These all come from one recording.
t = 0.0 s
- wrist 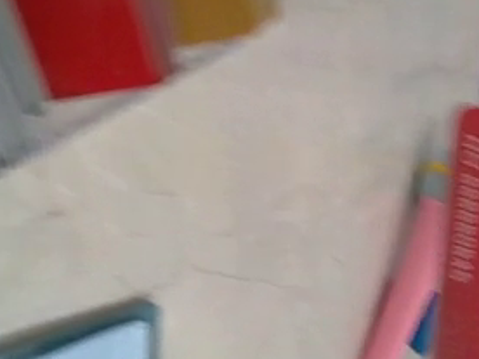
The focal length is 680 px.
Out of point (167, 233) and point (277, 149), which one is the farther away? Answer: point (277, 149)
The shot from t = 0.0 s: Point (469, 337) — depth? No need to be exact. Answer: around 127 mm
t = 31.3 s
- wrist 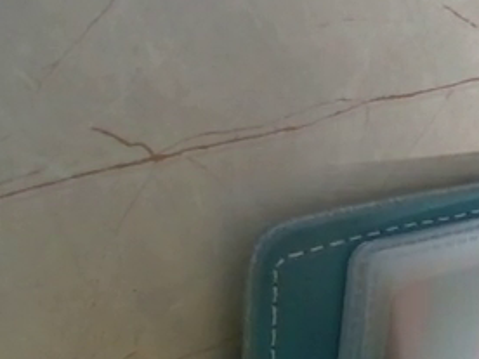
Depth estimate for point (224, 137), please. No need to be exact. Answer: around 81 mm
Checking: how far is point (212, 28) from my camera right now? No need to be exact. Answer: around 75 mm
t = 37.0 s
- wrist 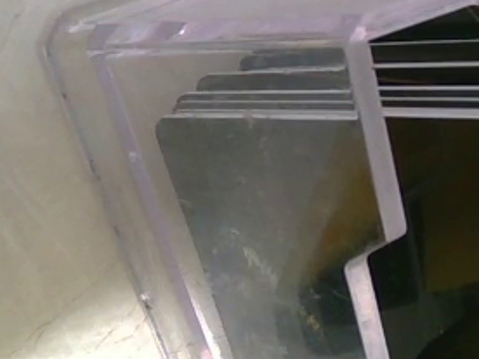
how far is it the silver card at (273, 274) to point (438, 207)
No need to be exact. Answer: around 24 mm
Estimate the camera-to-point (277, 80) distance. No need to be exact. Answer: around 77 mm
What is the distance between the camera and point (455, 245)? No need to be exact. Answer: around 74 mm
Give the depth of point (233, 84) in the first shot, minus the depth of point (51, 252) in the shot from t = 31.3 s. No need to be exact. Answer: 233 mm
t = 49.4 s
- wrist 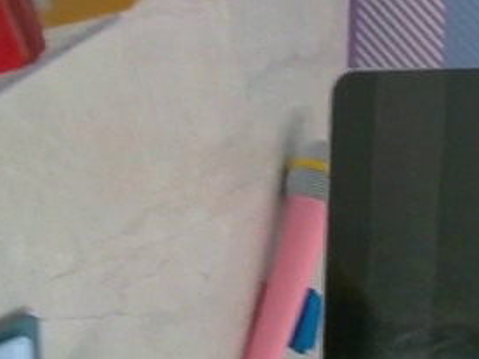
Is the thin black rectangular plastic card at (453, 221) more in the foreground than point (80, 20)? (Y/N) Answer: Y
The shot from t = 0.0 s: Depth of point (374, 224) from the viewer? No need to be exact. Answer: around 456 mm
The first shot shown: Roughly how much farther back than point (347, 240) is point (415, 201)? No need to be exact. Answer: around 86 mm
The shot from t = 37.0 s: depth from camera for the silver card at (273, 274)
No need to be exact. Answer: around 87 mm
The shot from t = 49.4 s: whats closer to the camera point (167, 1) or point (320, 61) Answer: point (167, 1)
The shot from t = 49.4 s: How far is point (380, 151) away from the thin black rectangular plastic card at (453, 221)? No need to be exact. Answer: around 17 mm
